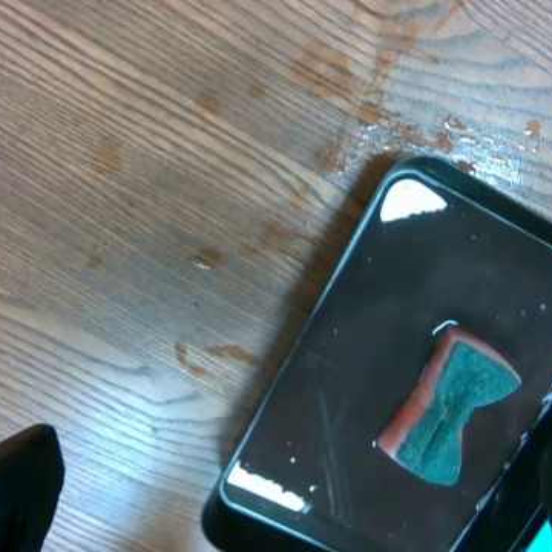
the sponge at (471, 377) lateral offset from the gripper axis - right: 11.0 cm
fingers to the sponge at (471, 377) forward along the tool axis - 19.4 cm
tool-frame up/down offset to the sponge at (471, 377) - down: 13.1 cm
